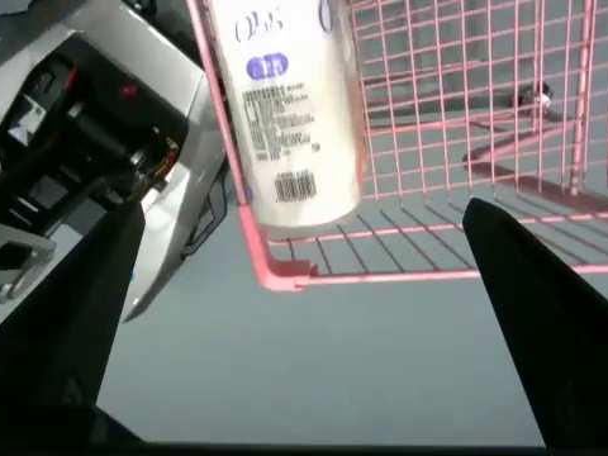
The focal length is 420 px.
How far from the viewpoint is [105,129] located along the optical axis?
0.773m

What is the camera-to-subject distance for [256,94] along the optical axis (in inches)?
9.26

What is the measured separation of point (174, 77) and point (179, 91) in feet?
0.085

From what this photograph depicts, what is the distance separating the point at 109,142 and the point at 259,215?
2.091ft

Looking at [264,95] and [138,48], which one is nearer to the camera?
[264,95]

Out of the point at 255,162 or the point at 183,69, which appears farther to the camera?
the point at 183,69

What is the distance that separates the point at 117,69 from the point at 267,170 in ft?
2.047

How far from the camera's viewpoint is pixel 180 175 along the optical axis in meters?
0.795

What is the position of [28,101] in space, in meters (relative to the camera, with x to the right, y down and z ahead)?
(-0.538, -0.247, 0.751)

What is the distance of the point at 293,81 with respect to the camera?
23.0cm

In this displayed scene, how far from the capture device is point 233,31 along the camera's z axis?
8.82 inches

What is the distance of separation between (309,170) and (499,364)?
46.04 inches

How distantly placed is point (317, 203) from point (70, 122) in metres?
0.695

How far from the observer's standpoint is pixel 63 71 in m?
0.727

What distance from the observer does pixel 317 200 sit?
26.1 centimetres

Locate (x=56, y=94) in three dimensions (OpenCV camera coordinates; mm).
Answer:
(-476, -258, 744)

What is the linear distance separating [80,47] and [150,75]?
0.135 metres

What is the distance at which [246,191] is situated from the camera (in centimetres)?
29.0

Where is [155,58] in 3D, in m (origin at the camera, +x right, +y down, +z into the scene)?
(-0.270, -0.308, 0.720)

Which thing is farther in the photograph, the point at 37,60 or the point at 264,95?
the point at 37,60

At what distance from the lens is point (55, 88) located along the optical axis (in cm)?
74.0
